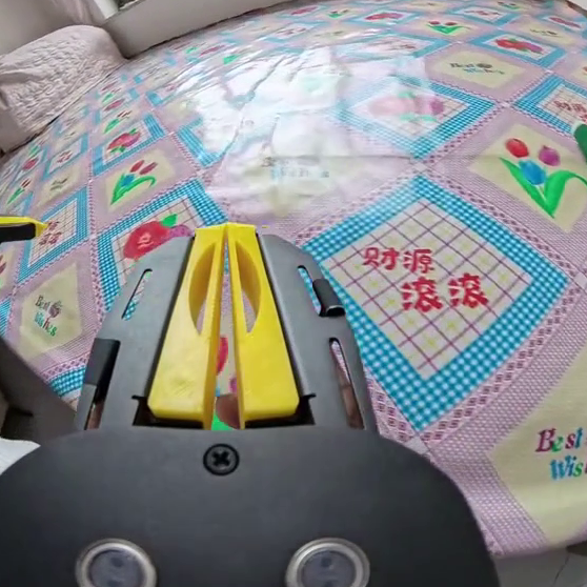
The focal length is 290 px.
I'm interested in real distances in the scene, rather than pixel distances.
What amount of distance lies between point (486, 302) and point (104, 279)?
21.48 inches

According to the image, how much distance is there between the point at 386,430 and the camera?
0.849ft

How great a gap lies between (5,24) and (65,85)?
2.730 feet

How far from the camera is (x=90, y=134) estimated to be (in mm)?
838

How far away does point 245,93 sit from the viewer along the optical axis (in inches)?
25.67

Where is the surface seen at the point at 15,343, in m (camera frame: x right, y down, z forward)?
(-0.523, 0.129, 0.407)

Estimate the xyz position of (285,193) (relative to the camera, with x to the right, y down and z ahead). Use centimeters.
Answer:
(-0.9, -15.2, 43.5)

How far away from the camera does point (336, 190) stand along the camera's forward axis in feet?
1.36

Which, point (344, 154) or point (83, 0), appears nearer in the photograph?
point (344, 154)

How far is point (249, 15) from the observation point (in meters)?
1.22

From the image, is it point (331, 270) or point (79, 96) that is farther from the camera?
point (79, 96)

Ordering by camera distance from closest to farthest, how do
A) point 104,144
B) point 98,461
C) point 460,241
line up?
point 98,461
point 460,241
point 104,144

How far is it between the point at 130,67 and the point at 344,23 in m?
1.39

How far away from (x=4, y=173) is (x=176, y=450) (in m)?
1.95

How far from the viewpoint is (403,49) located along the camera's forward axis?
0.60 m

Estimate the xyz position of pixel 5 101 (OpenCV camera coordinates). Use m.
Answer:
(-1.685, -1.080, 0.924)

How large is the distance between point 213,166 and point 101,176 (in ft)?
1.22

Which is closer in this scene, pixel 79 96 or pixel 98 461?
pixel 98 461

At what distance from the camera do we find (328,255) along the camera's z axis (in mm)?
367

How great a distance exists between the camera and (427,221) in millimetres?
357

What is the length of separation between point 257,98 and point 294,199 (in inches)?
15.74

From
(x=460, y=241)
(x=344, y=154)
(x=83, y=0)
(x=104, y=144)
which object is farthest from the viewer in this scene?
(x=83, y=0)

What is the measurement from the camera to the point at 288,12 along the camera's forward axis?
1.06 m
